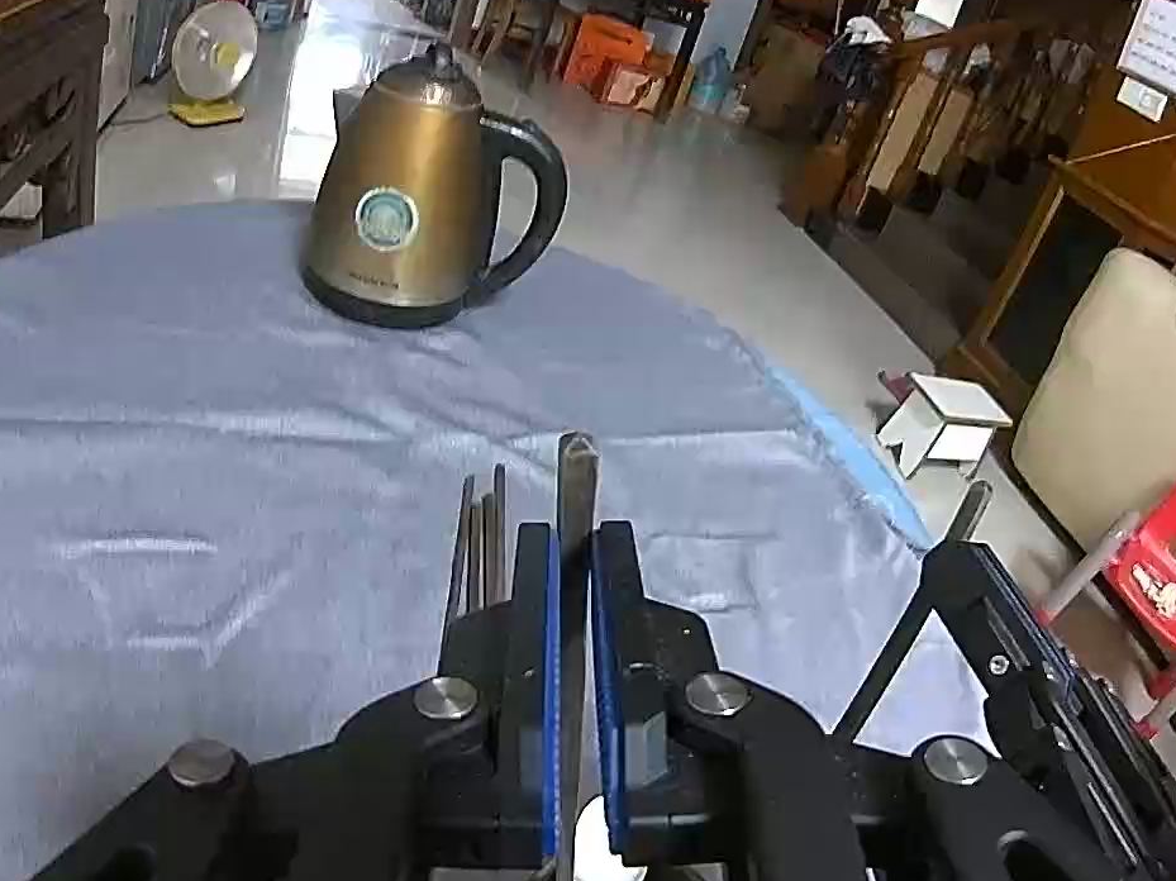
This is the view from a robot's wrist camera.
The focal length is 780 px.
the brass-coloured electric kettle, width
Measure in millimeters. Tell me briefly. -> Probably around 204 mm.
